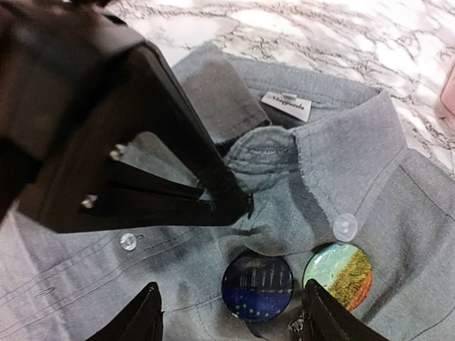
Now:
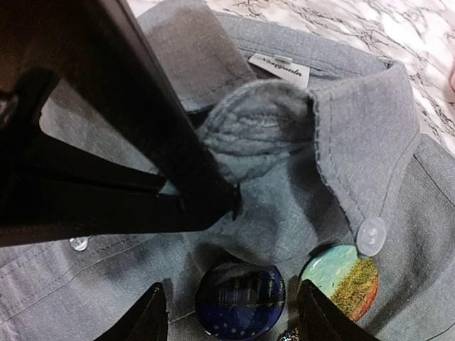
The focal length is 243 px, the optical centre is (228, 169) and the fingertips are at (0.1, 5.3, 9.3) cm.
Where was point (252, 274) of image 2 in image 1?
[266, 265]
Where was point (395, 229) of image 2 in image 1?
[385, 230]
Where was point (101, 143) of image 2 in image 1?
[149, 166]
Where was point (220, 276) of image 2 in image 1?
[241, 266]
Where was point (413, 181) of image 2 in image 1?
[402, 190]
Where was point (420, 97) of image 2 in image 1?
[411, 116]
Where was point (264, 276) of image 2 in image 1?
[276, 268]
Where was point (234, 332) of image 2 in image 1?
[252, 312]
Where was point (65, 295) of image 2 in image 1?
[113, 288]
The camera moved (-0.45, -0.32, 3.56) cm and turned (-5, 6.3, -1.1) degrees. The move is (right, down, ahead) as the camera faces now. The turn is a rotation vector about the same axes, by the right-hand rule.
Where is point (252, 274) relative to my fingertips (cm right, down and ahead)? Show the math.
Match in image 1: (266, 265)
Lens distortion: small
Without the rotation = (266, 265) rotated by (5, -6.3, 1.1) degrees = (237, 241)
Parallax in y = 241 - 274 = -33 px
Pixels from centre = 241 - 169 = 72 px
Depth = (focal length * move down - pixels from centre * move ahead) / parallax = (243 * (-0.32) - 72 * 3.56) / (-33) = (-77.76 - 256.32) / (-33) = -334.08 / (-33) = 10.1 cm
Right of the camera: about 1.1 cm
Down from the camera: about 4.7 cm
From the fingertips = (right, down, depth) - fingertips = (1.1, 4.7, 10.1) - (0.1, 5.3, 9.3) = (1.0, -0.6, 0.8) cm
If I closed now, would that point be between the fingertips? maybe
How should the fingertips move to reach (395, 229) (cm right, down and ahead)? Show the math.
Match in image 1: (385, 230)
Lens distortion: noticeable, but triangulation still works here
Without the rotation = (385, 230) rotated by (5, -6.3, 1.1) degrees = (346, 207)
Parallax in x = 346 - 395 = -49 px
Pixels from centre = 346 - 228 = 118 px
Depth = (focal length * move right - pixels from centre * move ahead) / parallax = (243 * (-0.45) - 118 * 3.56) / (-49) = (-109.35 - 420.08) / (-49) = -529.43 / (-49) = 10.8 cm
Right of the camera: about 9.1 cm
Down from the camera: about 3.3 cm
From the fingertips = (right, down, depth) - fingertips = (9.1, 3.3, 10.8) - (0.1, 5.3, 9.3) = (9.0, -2.0, 1.5) cm
If I closed now, would that point be between the fingertips? no
